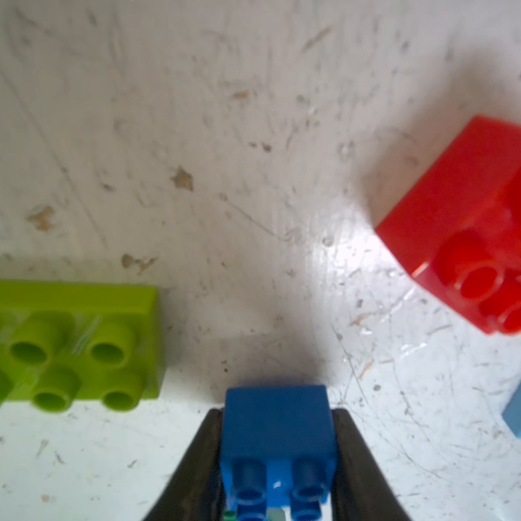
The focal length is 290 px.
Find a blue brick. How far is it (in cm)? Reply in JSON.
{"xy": [278, 458], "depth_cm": 7.4}
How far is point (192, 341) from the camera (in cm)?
8.6
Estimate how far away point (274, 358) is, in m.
0.094
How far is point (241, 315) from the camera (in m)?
0.083
